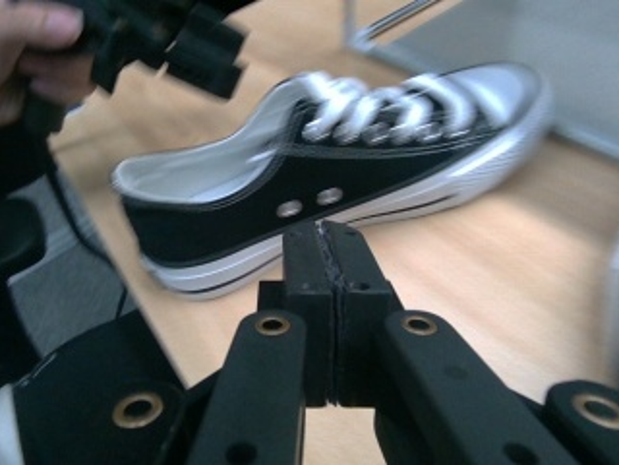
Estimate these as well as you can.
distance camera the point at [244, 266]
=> 8.9 inches.
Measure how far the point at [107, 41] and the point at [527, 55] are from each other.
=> 11.9 inches.
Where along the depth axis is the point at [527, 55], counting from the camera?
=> 13.2 inches.
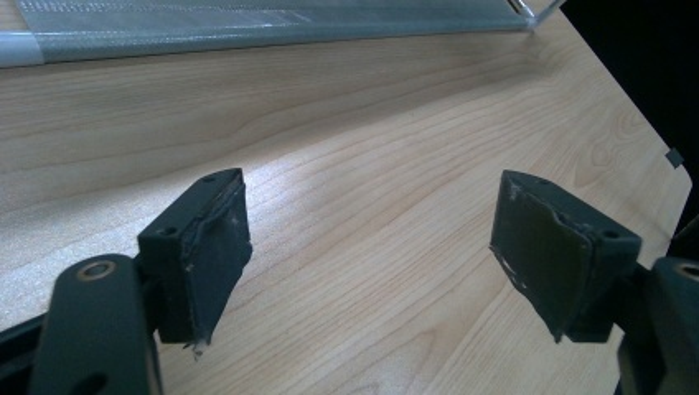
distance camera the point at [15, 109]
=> 4.8 inches.
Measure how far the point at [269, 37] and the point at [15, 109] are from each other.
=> 4.5 inches.
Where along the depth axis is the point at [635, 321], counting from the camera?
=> 2.7 inches.
